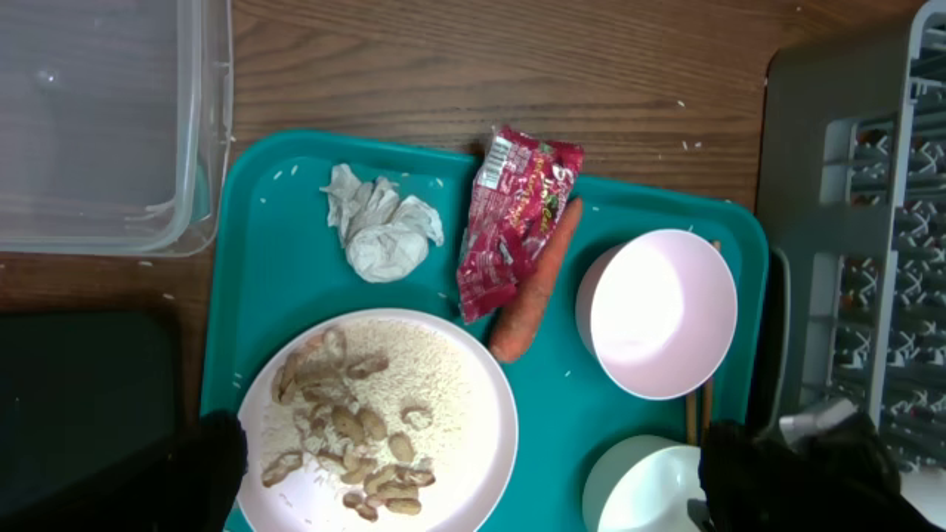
What is the longest dimension of the red crinkled snack wrapper located at (529, 169)? Tell me briefly.
=> Probably 0.128 metres.
Judging by the image, how wide do you think the red crinkled snack wrapper located at (529, 169) is? Tell me briefly.
=> 0.057 metres, roughly.
Which has the lower depth value, the white bowl located at (655, 308) or the red crinkled snack wrapper located at (529, 169)? Tell me briefly.
=> Looks like the red crinkled snack wrapper.
What's the z-distance of the white tissue located at (386, 226) from the camera? Tell me briefly.
=> The depth is 0.297 metres.
